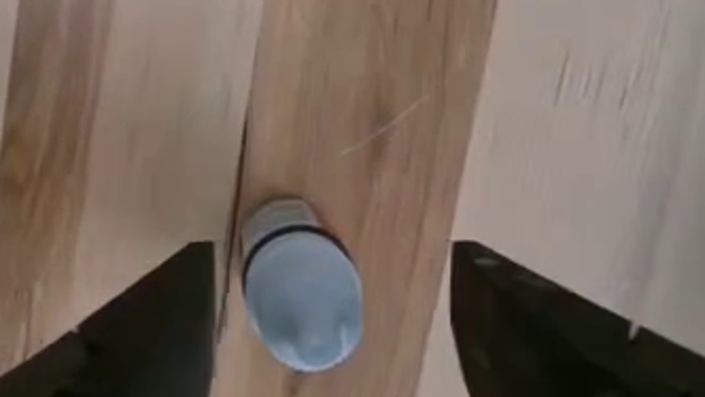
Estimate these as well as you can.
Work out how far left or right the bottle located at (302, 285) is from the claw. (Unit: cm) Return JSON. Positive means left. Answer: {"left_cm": 0.6}
